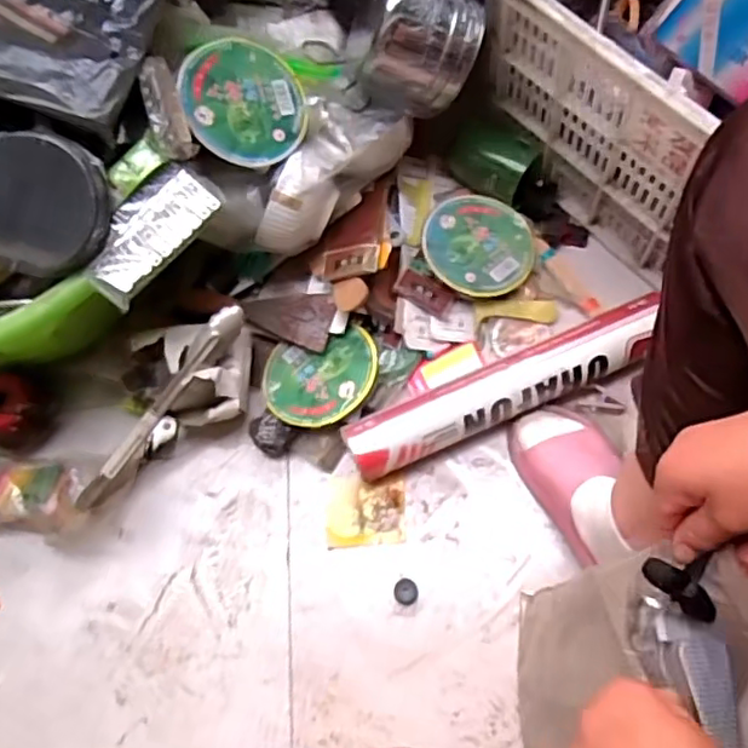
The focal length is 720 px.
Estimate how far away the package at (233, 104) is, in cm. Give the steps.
Endpoints: (241, 38), (241, 168)
True size ~ 13.8 cm
Apparent size = 168 - 38 = 130 px
Distance from the camera = focal length * true size / apparent size = 720 * 13.8 / 130 = 76.4 cm
